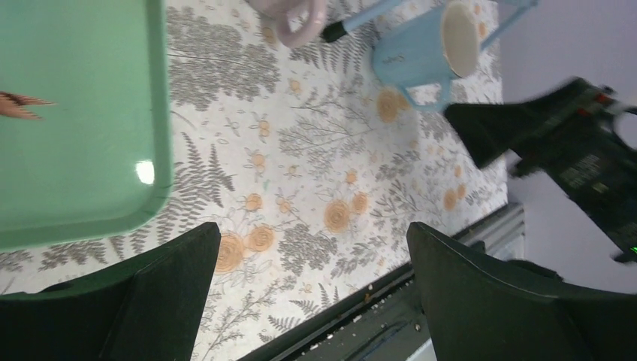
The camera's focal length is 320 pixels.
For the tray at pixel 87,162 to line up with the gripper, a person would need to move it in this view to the right.
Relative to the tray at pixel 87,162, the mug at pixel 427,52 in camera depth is farther.
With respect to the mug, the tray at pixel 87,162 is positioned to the left in the frame.
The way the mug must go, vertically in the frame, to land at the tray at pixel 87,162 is down.
